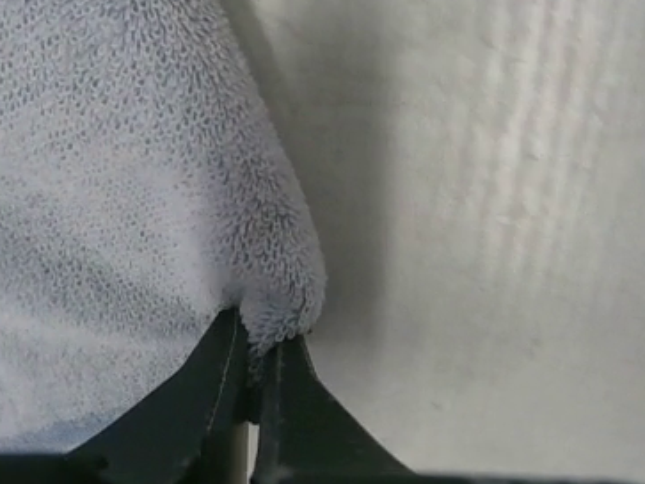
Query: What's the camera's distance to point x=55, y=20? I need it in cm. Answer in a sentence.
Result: The camera sees point x=55, y=20 at a depth of 12.0 cm.
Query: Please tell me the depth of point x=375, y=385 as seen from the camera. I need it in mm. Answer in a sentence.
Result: From the lens, point x=375, y=385 is about 159 mm away.
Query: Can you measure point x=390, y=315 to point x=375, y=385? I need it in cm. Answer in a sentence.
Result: The actual distance between point x=390, y=315 and point x=375, y=385 is close to 1.9 cm.
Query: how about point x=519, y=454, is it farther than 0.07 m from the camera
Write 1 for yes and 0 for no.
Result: 1
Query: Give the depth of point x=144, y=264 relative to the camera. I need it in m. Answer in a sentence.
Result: The estimated depth of point x=144, y=264 from the camera is 0.139 m.
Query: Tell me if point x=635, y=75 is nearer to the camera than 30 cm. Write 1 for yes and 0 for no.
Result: 1
